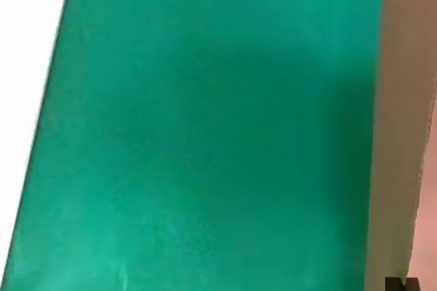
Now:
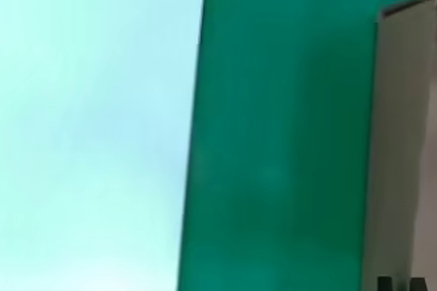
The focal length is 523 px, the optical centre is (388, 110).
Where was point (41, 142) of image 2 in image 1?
out of view
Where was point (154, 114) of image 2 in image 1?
out of view
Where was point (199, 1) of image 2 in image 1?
[40, 81]
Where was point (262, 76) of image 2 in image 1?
[106, 156]
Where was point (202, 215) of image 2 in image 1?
out of view
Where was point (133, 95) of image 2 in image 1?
out of view
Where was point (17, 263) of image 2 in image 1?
out of view
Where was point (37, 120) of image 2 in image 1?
out of view
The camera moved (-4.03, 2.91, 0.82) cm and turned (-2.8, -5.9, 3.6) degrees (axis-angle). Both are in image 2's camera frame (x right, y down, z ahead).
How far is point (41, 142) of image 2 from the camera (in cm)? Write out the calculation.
Same point in image 1: out of view, so can't triangulate
Depth by eye: about 17.3 cm
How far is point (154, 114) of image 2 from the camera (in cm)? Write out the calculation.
Same point in image 1: out of view, so can't triangulate
Depth by eye: about 19.4 cm
